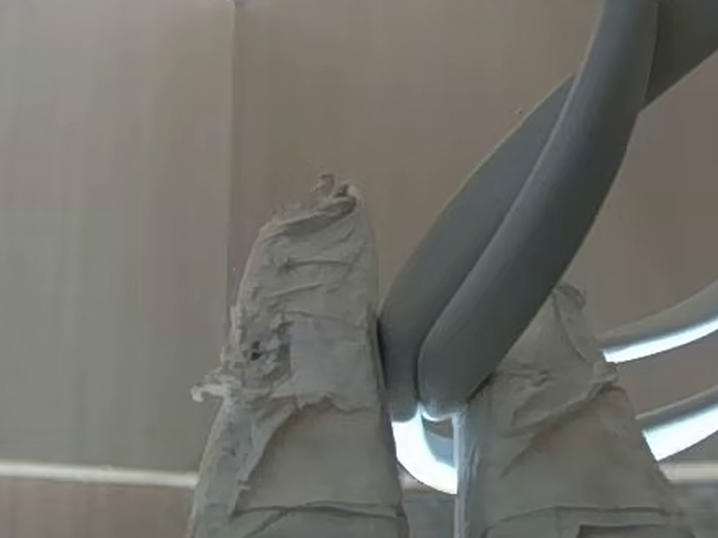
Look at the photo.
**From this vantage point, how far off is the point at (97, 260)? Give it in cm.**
I'd say 21.8 centimetres.

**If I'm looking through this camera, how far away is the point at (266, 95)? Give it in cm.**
It's roughly 25.1 centimetres from the lens.

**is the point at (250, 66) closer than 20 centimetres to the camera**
No

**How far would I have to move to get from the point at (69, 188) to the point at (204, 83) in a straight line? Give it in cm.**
Just about 5.1 centimetres.

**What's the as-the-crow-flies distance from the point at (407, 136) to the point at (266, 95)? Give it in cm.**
The distance is about 4.2 centimetres.

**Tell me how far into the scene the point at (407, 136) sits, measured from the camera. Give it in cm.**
Its depth is about 22.7 centimetres.

